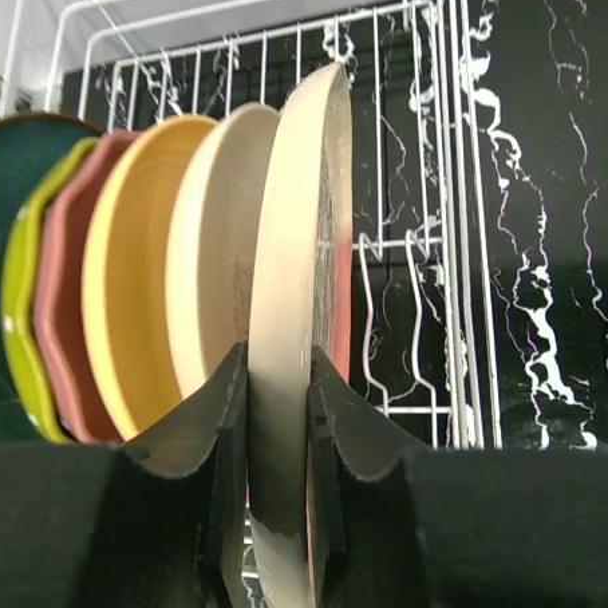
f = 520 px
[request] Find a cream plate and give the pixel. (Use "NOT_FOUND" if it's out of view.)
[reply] (293, 206)
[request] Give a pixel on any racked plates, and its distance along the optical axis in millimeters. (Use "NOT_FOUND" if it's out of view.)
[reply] (133, 273), 211mm
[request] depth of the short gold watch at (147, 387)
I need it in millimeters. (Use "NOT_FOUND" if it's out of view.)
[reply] NOT_FOUND
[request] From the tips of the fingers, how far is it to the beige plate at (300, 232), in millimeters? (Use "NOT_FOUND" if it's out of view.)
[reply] Roughly 46mm.
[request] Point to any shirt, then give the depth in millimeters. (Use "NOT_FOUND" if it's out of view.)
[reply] NOT_FOUND
